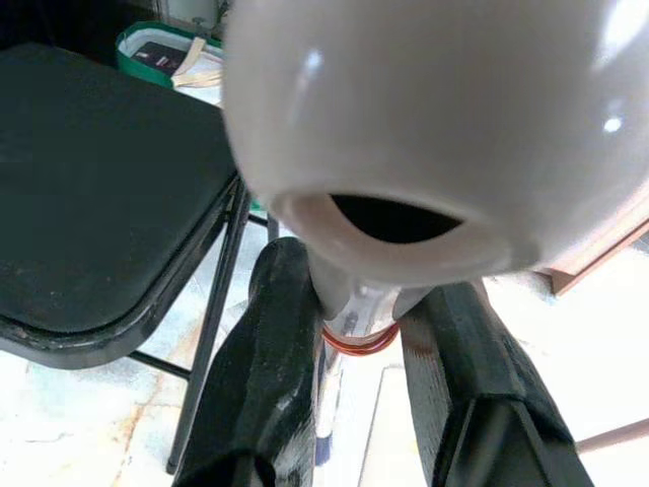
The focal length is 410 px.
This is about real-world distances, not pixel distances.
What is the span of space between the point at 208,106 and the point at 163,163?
132 mm

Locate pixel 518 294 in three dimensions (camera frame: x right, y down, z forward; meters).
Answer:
(0.459, 0.126, 1.005)

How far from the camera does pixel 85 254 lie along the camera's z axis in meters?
0.377

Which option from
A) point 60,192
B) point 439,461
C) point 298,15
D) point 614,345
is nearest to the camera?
point 298,15

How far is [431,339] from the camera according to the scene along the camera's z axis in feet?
0.226

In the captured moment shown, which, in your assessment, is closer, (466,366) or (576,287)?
(466,366)

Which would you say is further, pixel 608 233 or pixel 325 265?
pixel 608 233

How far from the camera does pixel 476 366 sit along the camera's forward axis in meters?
0.062

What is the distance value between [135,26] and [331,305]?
40.89 inches

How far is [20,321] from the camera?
330mm

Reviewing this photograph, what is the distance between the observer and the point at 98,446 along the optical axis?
2.093 ft

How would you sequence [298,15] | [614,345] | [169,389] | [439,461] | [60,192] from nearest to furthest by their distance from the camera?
[298,15] → [439,461] → [60,192] → [169,389] → [614,345]

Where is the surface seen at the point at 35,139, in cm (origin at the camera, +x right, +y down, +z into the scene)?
(-32.3, -11.4, 44.9)

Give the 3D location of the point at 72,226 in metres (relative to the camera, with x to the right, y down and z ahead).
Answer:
(-0.246, -0.016, 0.391)

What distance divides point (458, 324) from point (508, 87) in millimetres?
38

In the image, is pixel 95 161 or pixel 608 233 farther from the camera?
pixel 608 233

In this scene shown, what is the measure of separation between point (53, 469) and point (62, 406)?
0.295 ft

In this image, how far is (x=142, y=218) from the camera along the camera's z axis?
415mm

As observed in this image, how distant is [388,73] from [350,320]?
0.049 m

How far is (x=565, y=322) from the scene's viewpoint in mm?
988

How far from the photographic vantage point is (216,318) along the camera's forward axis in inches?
20.95

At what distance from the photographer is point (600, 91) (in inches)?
1.76

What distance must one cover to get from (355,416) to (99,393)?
0.440m
